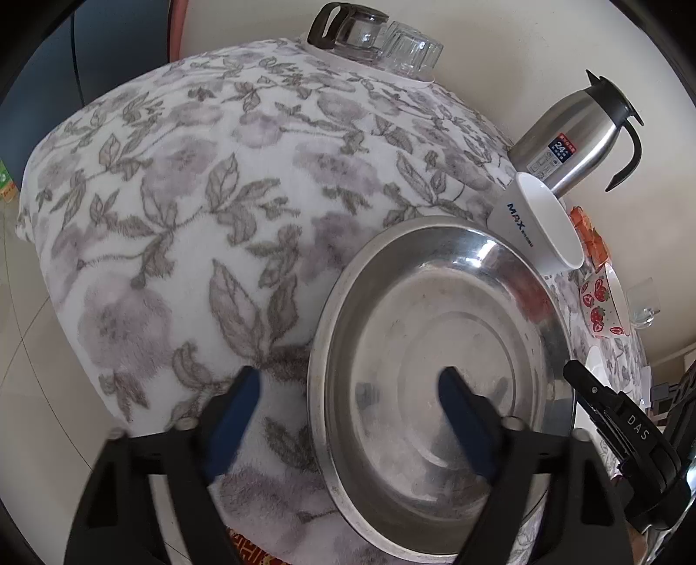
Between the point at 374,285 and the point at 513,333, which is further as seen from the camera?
the point at 513,333

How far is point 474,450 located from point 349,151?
0.233 metres

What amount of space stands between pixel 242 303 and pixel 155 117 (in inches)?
8.99

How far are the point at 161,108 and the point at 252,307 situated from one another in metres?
0.248

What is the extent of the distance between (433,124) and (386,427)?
1.199 ft

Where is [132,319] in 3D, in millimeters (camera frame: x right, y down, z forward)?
(-121, 12, 115)

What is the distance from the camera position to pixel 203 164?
164mm

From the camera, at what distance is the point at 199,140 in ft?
0.560

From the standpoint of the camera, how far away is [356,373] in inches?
5.76

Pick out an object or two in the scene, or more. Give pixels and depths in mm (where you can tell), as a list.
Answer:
- steel plate [435, 373]
- counter [182, 208]: 147 mm
- glass carafe [348, 31]

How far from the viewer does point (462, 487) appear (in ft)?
0.450

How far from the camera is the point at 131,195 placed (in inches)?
5.37

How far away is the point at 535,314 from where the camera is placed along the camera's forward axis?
0.640 feet

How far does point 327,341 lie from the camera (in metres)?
0.116

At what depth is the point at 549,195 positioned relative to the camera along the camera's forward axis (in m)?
0.222

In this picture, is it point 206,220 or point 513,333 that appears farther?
point 513,333

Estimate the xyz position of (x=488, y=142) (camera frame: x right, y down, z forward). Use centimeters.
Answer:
(23.8, -26.2, 34.5)

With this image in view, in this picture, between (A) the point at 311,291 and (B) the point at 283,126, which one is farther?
(B) the point at 283,126
